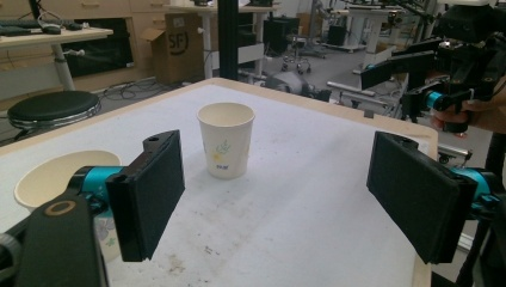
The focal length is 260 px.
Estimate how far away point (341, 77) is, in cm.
311.5
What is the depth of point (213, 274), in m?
0.22
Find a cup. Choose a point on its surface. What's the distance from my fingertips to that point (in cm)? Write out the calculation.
Where the fingertips would meet: at (275, 160), depth ≈ 11.4 cm
Cup: at (226, 117), depth ≈ 34.7 cm
Ahead = object depth - fingertip depth = 34.7 - 11.4 = 23.3 cm
Right of the fingertips ≈ -4.6 cm
Down from the fingertips ≈ -4.1 cm
Distance = √(ahead² + right² + down²) = √(23.3² + (-4.6)² + (-4.1)²) = 24.1 cm
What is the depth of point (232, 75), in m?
1.48
